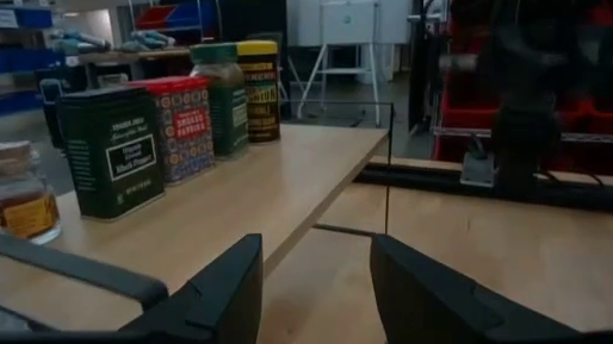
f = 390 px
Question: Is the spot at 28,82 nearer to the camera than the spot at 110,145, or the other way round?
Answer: the spot at 110,145

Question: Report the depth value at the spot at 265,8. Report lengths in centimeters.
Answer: ~451 centimetres

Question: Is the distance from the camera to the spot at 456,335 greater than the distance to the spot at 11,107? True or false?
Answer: false

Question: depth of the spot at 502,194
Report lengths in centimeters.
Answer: ~63 centimetres

